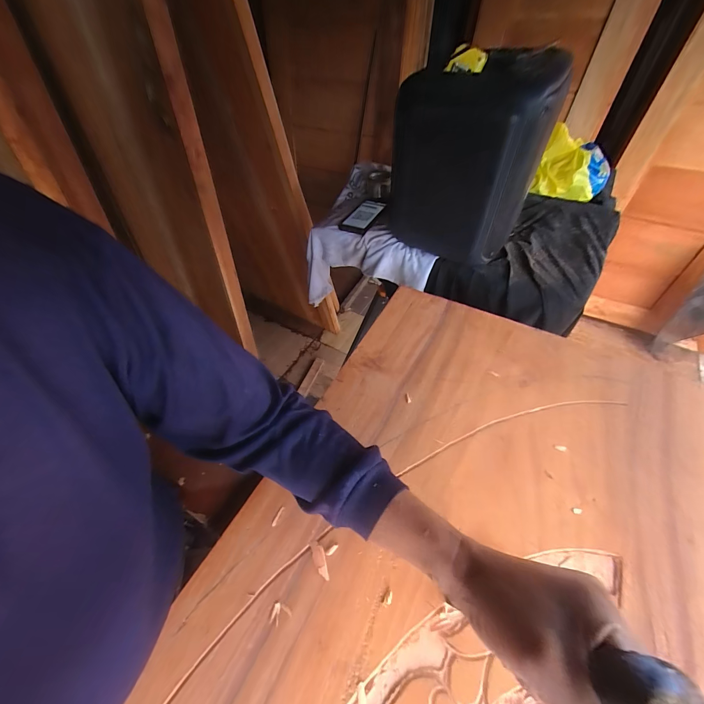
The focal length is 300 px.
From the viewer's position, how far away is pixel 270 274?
5.563 feet

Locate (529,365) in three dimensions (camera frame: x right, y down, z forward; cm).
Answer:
(29.2, 2.1, 49.9)

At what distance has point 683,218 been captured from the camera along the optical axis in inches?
52.87

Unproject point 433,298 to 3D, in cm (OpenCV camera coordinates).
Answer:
(16.3, -10.7, 61.0)

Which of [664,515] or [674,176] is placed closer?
[664,515]

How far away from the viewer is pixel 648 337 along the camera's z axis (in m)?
1.590

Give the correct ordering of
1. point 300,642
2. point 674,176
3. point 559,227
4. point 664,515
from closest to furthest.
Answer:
point 300,642 < point 664,515 < point 559,227 < point 674,176

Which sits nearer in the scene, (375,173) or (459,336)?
(459,336)

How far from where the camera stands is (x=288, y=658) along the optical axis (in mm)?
298

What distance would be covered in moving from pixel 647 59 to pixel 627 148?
1.415ft

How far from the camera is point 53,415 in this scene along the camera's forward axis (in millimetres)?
170

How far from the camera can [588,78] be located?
119.8cm

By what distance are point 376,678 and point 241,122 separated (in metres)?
1.233

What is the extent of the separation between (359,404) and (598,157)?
0.945 meters

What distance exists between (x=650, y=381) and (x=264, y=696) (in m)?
0.630

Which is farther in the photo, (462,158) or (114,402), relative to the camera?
(462,158)

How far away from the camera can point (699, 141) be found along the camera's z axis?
1177 mm

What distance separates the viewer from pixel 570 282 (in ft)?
2.167

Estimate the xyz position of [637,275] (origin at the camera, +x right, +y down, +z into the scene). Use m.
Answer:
(1.463, -0.390, 1.558)

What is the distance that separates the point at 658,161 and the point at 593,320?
0.784m

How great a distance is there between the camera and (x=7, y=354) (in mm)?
150

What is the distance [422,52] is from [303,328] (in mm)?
1492

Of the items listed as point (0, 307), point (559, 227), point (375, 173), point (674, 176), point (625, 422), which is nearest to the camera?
point (0, 307)
